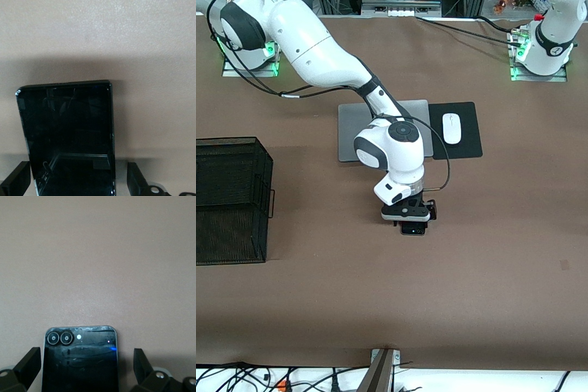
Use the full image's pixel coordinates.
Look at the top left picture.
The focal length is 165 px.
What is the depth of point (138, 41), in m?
0.113
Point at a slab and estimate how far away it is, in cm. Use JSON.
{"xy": [66, 136], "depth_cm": 12.4}
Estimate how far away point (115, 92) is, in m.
0.125
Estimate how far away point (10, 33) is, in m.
0.115
